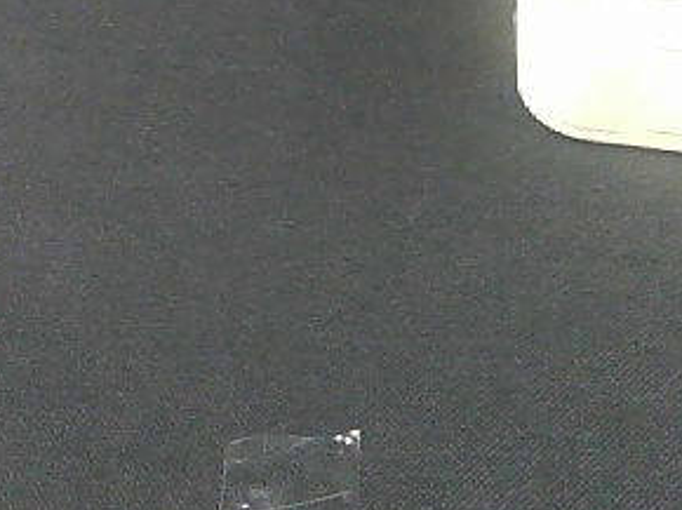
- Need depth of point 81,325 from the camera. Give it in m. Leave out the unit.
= 0.425
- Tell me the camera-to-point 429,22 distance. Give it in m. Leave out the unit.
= 0.512
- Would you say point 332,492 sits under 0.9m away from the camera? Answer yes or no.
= Yes.
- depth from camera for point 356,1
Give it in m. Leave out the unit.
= 0.522
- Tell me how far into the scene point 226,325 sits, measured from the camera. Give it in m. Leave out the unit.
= 0.423
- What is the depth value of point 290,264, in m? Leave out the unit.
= 0.438
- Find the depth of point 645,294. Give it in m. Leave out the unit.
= 0.424
